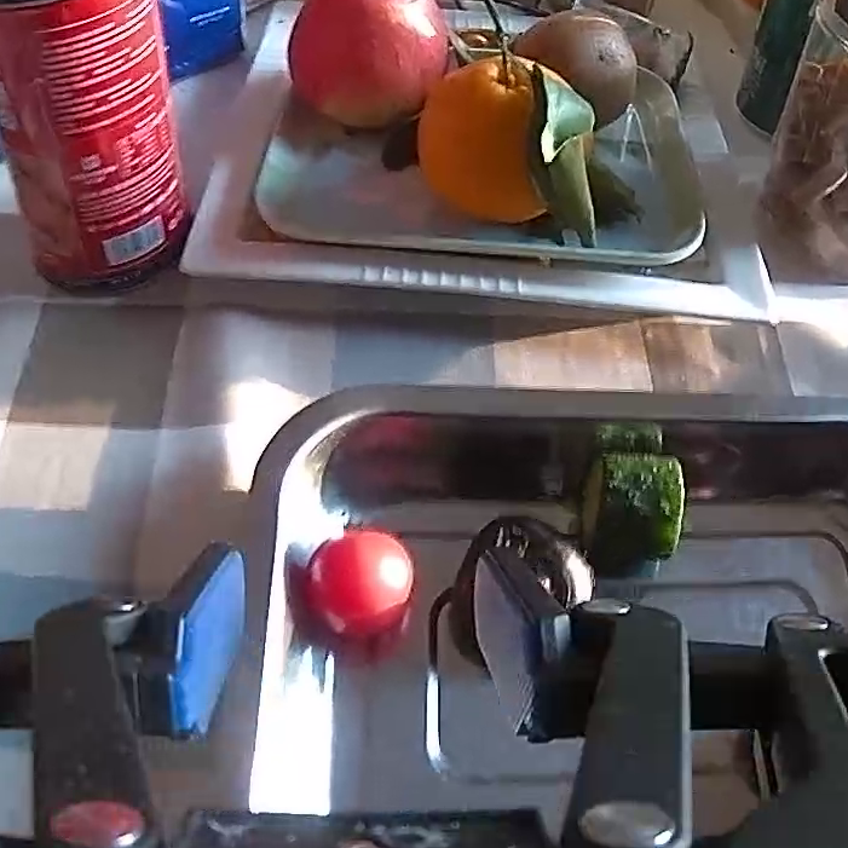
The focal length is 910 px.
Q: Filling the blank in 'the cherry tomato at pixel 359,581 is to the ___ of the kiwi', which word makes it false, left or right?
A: right
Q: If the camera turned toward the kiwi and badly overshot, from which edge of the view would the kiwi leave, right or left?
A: left
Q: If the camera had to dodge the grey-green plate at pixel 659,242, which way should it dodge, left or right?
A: left
